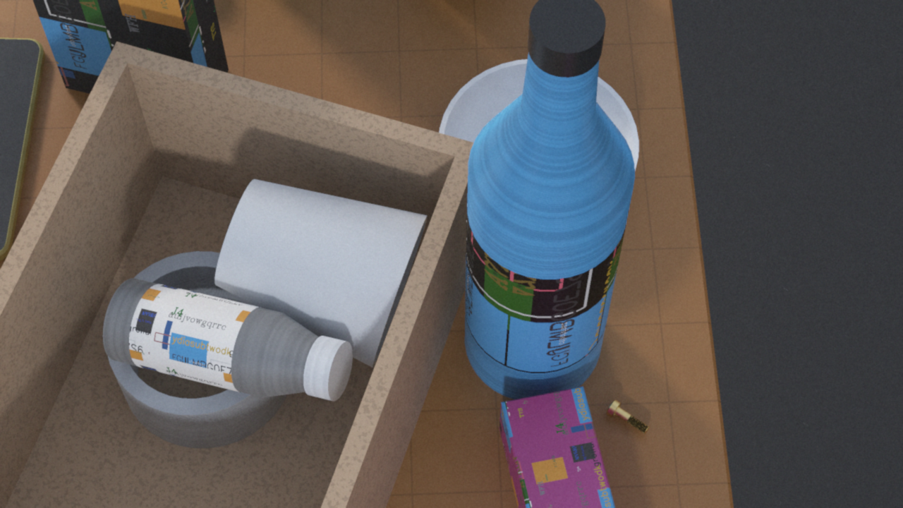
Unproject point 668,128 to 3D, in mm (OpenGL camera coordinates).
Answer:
(129, 75, -978)

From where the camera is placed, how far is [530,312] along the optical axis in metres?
0.798

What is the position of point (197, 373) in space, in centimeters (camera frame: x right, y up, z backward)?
(-12.6, -5.9, -81.6)

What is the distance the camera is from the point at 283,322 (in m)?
0.811

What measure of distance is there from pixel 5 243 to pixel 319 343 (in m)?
0.233

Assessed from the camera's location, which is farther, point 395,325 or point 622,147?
point 395,325

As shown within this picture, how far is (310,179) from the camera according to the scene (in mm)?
902

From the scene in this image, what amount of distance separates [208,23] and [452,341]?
227 mm

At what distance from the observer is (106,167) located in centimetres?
86.8

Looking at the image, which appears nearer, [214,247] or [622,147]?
[622,147]

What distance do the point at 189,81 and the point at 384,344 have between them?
181 mm

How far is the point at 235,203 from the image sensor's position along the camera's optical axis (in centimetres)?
95.0

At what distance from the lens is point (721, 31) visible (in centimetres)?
210.6

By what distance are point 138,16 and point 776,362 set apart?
1165mm

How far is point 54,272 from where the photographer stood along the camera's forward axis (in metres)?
0.840

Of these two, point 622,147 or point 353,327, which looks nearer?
point 622,147

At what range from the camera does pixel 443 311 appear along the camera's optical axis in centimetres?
87.0

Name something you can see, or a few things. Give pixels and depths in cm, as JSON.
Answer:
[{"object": "bottle", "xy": [222, 343], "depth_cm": 80.5}]
